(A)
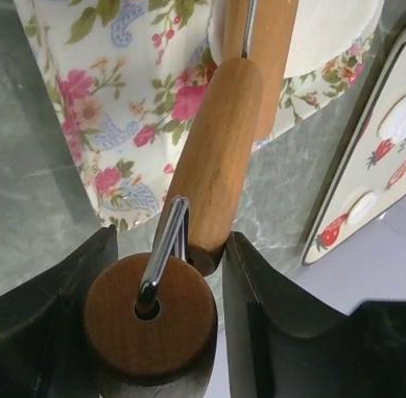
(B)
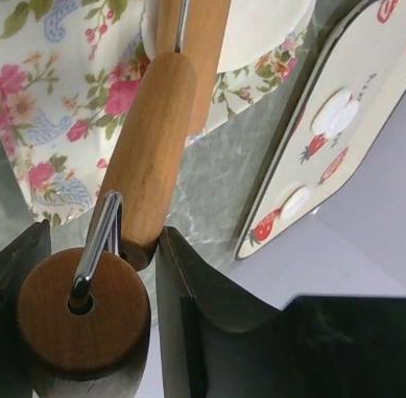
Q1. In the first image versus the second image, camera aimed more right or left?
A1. left

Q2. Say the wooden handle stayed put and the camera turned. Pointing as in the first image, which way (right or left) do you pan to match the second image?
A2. right

